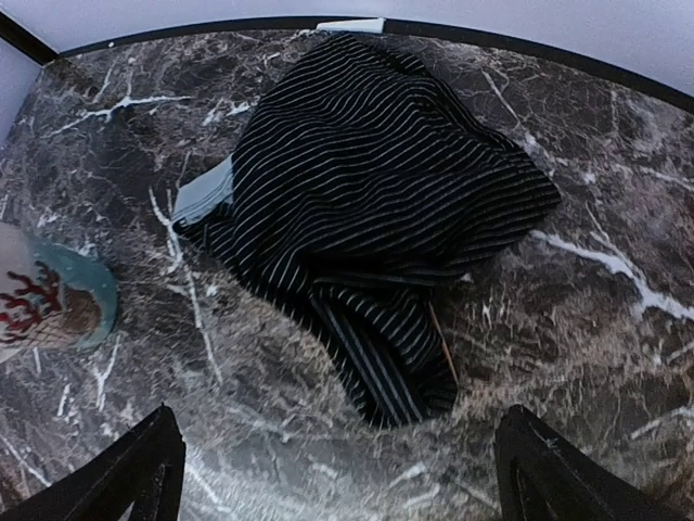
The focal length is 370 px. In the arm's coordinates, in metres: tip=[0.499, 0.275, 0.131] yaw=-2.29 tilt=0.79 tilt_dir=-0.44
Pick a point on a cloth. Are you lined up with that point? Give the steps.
Cloth: at (374, 190)
Going straight down, the gripper lands at: (382, 418)
Gap right in the image ~ 0.003 m
Gap up in the image ~ 0.108 m
Image right, in the arm's axes = (cos(yaw), sin(yaw)) = (cos(-2.29), sin(-2.29)) = (-0.659, -0.752)
Image up, in the arm's axes = (-sin(yaw), cos(yaw)) = (0.752, -0.659)
Move = gap right * image right + gap up * image up = 0.003 * (-0.659, -0.752) + 0.108 * (0.752, -0.659) = (0.079, -0.073) m
New position = tip + move = (0.499, 0.275) + (0.079, -0.073) = (0.578, 0.202) m
Distance to move = sqrt(0.079**2 + (-0.073)**2) = 0.108 m
Lined up (within 0.02 m)? 0.108 >= 0.02, so no
